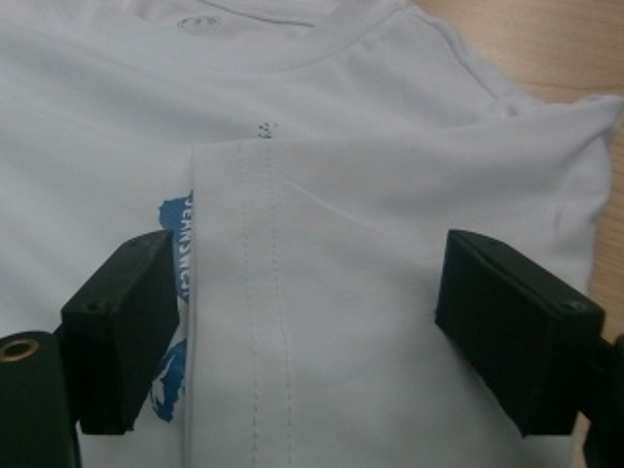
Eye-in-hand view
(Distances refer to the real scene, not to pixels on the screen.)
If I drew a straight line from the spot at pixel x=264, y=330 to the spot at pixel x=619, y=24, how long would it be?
0.189 m.
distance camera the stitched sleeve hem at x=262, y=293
0.091 m.
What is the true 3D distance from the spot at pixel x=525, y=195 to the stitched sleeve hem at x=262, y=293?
0.069 m.
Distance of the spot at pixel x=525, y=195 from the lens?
0.109 m.
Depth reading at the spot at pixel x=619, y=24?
0.178 m.
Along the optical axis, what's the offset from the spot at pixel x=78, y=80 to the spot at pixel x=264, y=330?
-0.046 m.
